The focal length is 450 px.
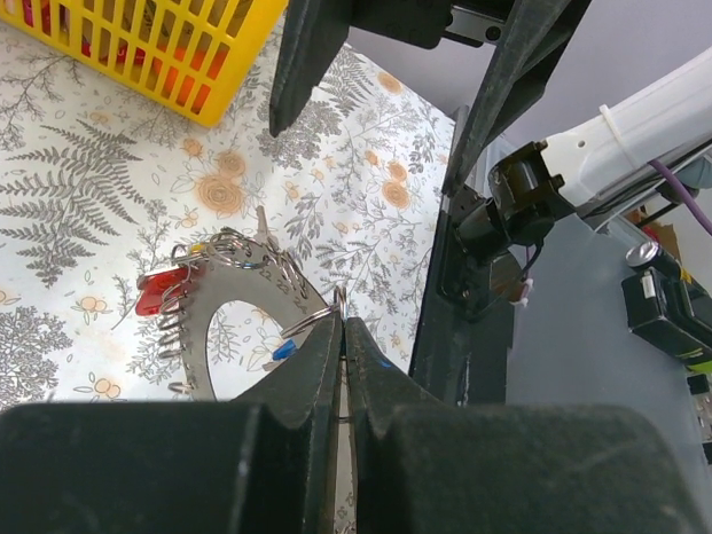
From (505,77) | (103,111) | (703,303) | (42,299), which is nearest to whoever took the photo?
(505,77)

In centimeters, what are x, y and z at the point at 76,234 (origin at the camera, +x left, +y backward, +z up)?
(21.2, -33.3, 2.5)

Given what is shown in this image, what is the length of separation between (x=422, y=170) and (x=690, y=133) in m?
0.294

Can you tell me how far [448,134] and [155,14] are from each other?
17.83 inches

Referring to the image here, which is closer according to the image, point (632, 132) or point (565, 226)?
point (632, 132)

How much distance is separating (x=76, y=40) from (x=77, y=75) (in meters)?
0.033

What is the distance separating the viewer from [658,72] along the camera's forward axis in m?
0.641

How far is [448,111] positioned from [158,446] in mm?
797

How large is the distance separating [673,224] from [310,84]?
2871mm

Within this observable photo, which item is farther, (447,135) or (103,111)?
(447,135)

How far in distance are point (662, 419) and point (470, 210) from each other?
397 mm

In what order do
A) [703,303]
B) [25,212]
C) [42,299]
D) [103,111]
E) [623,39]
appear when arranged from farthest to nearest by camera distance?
[703,303], [623,39], [103,111], [25,212], [42,299]

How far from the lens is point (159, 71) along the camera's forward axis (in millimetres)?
389

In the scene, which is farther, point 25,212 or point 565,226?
point 565,226

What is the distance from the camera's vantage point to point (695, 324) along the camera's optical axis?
0.663 meters

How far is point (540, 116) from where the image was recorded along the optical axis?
0.732 m

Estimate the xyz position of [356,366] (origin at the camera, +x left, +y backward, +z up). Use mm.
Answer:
(0, -97, -21)

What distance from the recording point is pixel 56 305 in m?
0.304

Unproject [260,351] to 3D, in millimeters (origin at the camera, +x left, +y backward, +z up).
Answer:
(78, -367, -69)

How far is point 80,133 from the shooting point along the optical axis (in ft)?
1.226

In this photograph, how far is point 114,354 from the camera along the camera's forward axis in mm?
309

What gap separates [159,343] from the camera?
0.326 meters

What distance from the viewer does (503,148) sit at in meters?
0.752
